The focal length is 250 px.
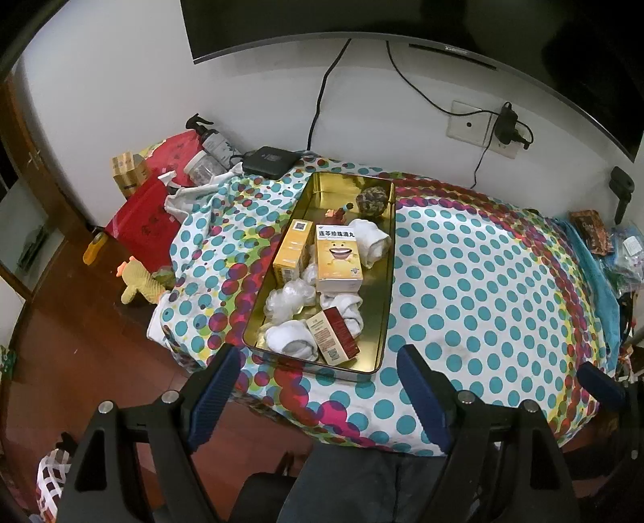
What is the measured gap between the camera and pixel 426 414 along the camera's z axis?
0.252 feet

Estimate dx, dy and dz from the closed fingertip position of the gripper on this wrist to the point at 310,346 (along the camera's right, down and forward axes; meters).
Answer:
(-0.007, 0.042, 0.137)

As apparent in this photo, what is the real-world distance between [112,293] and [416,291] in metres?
1.613

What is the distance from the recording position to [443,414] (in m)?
0.065

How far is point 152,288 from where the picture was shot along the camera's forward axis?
0.487 metres

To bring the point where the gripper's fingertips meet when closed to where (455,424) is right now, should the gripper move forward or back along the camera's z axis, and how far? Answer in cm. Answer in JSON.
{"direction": "back", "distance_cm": 6.9}

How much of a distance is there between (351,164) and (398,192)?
5.48 inches

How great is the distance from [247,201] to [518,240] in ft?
1.866

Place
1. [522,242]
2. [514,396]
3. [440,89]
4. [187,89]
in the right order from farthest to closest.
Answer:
[187,89] > [522,242] > [440,89] > [514,396]

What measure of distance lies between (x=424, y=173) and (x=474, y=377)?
44.2cm

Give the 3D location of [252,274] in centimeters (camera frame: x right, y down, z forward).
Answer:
(-10.0, -0.4, 36.9)

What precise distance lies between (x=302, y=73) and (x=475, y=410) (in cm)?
57.0

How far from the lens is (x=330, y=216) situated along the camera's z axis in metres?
0.377

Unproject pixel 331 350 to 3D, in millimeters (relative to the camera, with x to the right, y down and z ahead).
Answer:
(15, 79, 258)

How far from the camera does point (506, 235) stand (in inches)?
15.35

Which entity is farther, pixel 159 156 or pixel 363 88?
pixel 159 156

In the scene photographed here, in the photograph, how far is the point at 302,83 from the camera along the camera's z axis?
400 millimetres

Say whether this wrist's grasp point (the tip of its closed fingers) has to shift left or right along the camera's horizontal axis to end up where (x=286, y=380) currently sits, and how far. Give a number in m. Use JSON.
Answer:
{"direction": "left", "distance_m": 0.038}

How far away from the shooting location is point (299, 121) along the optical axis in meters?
0.483

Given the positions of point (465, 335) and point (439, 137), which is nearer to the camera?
point (465, 335)

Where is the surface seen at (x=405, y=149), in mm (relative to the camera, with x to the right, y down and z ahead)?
(191, -281, 463)

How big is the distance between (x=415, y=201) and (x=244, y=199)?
1.141 feet

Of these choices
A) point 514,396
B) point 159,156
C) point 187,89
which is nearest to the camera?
point 514,396

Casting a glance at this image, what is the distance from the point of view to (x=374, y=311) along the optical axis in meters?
0.319

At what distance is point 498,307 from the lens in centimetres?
30.8

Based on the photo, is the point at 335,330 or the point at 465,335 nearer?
the point at 335,330

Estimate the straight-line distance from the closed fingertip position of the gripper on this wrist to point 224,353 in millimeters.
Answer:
51
